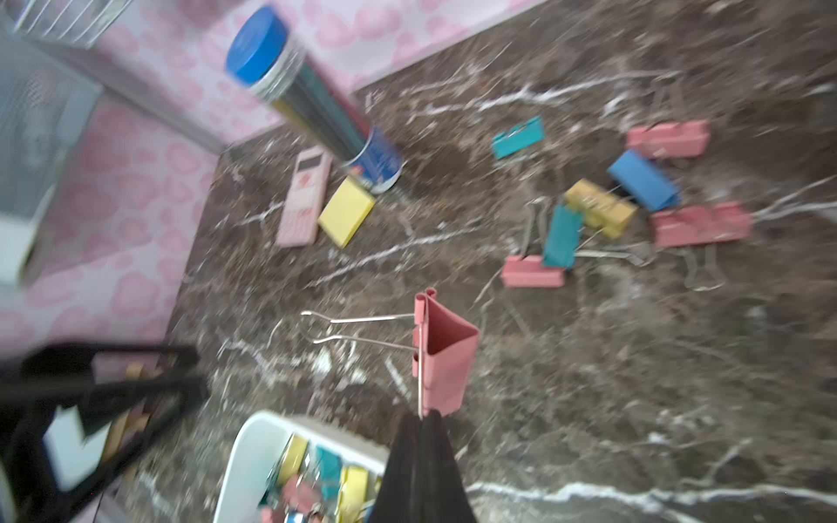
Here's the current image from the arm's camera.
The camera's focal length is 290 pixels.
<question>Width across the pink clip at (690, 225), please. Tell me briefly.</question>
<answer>For the pink clip at (690, 225), the width is 29 mm.</answer>
